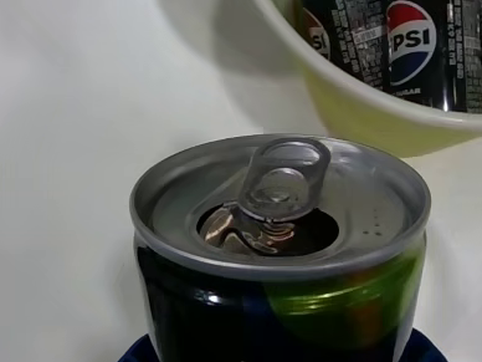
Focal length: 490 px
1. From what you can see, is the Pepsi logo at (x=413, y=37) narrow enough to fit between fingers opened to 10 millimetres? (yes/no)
No.
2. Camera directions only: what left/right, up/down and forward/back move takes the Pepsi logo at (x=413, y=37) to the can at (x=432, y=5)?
10 millimetres to the right / 17 millimetres up / 5 millimetres back.
